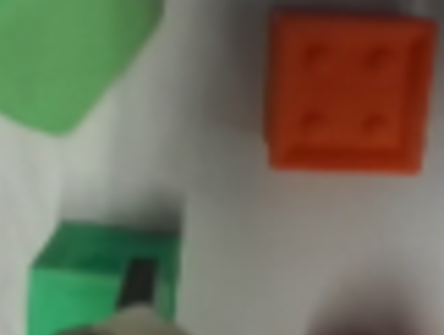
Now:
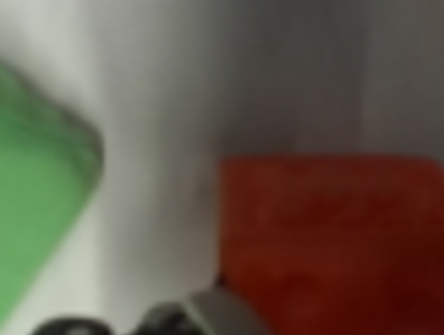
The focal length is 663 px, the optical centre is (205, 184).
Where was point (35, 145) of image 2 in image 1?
out of view
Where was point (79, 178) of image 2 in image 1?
[152, 7]
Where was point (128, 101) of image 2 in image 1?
out of view
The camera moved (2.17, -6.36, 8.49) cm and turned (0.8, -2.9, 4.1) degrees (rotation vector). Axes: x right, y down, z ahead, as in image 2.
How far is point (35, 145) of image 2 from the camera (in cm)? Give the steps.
Match in image 1: out of view, so can't triangulate
Depth ≈ 16.8 cm
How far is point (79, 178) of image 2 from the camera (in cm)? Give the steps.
Match in image 1: (152, 7)
Lens distortion: small
Without the rotation = (152, 7) rotated by (-0.8, 2.9, -4.1) degrees = (174, 20)
Disparity in y = 20 - 178 = -158 px
Pixels from centre = 20 - 184 = -164 px
Depth = (focal length × move down - pixels from centre × move ahead) / disparity = (663 × (-6.36) - (-164) × 8.49) / (-158) = (-4216.68 - (-1392.36)) / (-158) = -2824.32 / (-158) = 17.9 cm
